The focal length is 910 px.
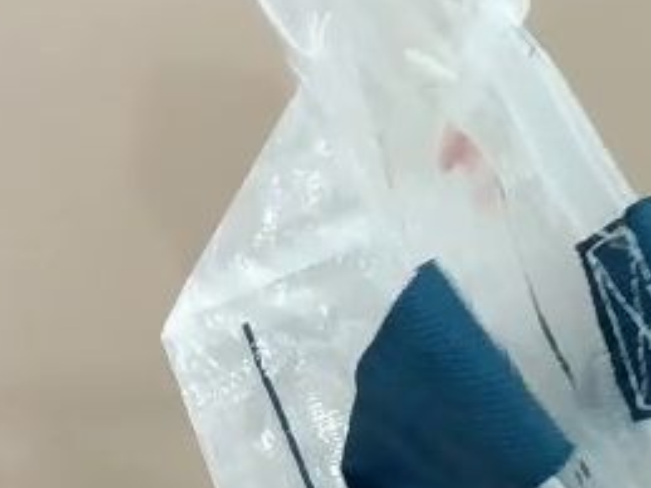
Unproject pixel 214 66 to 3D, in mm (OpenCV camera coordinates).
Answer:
(-51, -80, 409)

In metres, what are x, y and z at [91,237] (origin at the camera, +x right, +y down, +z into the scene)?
(-0.101, -0.003, 0.386)

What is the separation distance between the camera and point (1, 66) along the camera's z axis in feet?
1.310

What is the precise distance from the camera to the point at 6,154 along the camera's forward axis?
0.391 m

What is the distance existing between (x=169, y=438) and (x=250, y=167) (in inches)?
4.79

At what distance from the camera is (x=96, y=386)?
37.2 centimetres

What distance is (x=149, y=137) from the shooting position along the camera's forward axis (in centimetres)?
39.8

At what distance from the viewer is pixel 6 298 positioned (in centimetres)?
37.6

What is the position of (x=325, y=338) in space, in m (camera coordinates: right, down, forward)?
(0.000, 0.038, 0.373)

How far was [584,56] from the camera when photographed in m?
0.427

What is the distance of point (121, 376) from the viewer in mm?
374

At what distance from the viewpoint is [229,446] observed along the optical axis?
372mm

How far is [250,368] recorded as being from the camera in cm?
37.8
